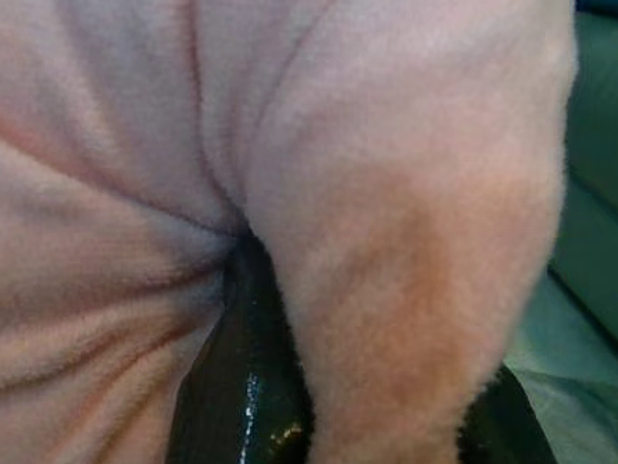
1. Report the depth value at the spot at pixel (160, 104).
7.8 cm.
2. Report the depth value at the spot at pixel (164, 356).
8.9 cm.
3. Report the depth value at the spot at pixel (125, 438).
8.4 cm.
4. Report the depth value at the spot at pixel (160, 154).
8.2 cm.
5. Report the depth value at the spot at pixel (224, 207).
8.5 cm.
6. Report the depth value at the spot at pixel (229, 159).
7.7 cm.
